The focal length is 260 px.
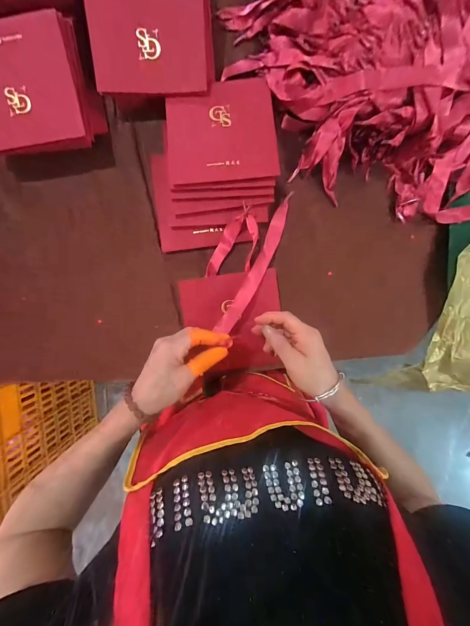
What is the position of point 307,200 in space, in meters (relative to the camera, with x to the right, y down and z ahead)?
(0.104, -0.161, 0.375)

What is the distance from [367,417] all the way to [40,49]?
1.962 ft

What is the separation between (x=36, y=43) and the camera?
1.018 ft

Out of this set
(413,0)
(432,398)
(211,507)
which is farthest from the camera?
(432,398)

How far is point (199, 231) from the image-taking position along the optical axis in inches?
14.65

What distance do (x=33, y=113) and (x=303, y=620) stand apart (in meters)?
0.547

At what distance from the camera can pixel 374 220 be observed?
0.377m

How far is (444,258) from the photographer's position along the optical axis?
1.242ft

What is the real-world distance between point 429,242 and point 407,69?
0.691 feet

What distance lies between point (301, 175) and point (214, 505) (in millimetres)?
393

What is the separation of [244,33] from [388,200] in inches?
12.08

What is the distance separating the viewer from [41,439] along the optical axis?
68.2cm

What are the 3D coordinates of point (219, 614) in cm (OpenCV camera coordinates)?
(-0.8, 16.8, 14.5)

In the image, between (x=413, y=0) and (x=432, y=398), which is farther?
(x=432, y=398)

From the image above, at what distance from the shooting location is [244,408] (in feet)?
0.972

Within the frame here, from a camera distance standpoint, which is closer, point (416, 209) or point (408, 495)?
point (408, 495)

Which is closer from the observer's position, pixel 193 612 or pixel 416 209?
pixel 193 612

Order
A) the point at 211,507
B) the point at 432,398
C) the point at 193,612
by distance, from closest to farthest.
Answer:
the point at 193,612 → the point at 211,507 → the point at 432,398

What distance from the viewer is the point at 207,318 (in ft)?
1.237

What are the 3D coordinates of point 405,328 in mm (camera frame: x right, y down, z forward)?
(256, 24, 393)

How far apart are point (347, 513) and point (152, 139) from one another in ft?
1.527

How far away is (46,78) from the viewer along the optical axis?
12.64 inches

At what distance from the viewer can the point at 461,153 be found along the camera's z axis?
34.4 centimetres
